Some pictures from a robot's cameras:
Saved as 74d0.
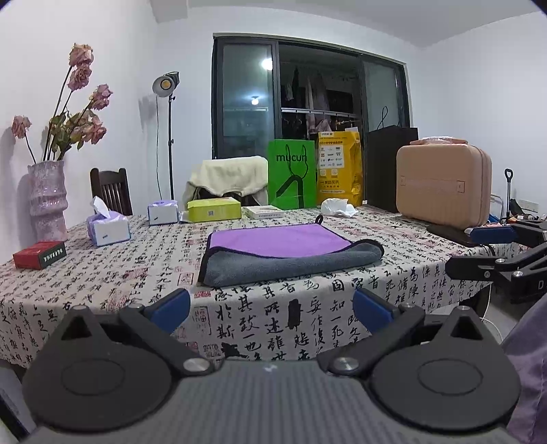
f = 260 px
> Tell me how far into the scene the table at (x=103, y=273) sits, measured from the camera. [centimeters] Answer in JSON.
{"value_cm": 37.1}
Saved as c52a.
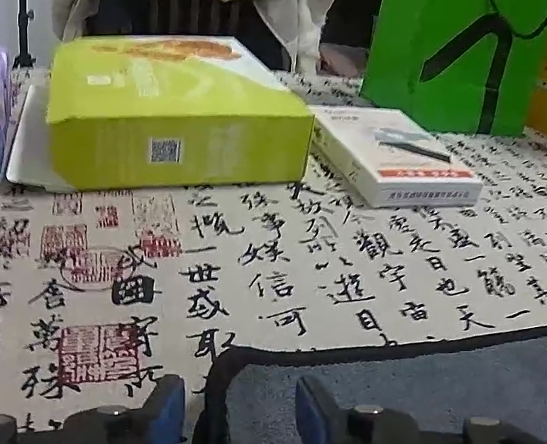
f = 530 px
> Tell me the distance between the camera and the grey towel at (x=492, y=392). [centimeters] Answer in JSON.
{"value_cm": 21.6}
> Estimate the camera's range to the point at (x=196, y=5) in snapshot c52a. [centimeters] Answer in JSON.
{"value_cm": 121.2}
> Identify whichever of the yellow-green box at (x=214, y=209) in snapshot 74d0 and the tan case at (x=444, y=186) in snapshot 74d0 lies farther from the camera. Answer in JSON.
{"value": "yellow-green box"}
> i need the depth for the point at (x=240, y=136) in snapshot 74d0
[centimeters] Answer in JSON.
{"value_cm": 242.8}
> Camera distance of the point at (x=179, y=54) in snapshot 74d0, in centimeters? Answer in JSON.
{"value_cm": 193.1}
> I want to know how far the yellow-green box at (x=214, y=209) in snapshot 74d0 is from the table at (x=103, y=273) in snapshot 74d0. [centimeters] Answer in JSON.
{"value_cm": 46.4}
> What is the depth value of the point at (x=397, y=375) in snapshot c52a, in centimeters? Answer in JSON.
{"value_cm": 21.8}
